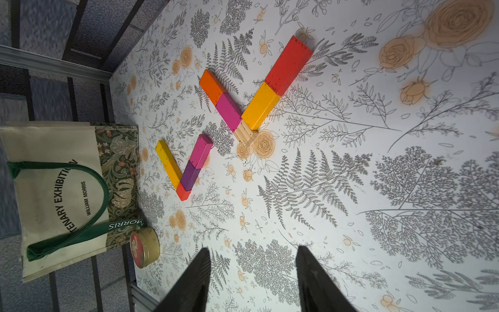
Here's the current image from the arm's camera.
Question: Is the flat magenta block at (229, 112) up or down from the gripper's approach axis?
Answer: up

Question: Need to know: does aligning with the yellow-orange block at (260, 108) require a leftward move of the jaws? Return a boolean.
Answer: false

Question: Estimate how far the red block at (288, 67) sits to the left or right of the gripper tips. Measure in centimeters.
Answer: 4.5cm right

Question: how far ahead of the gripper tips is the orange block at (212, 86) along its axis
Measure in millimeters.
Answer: around 260mm

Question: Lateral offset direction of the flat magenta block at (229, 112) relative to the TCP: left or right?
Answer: left

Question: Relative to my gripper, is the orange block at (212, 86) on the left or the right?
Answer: left

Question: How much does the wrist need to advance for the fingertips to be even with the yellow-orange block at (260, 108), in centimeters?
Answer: around 19.1cm

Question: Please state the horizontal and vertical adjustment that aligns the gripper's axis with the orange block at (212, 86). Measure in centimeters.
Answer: 7.1cm left; 5.4cm up

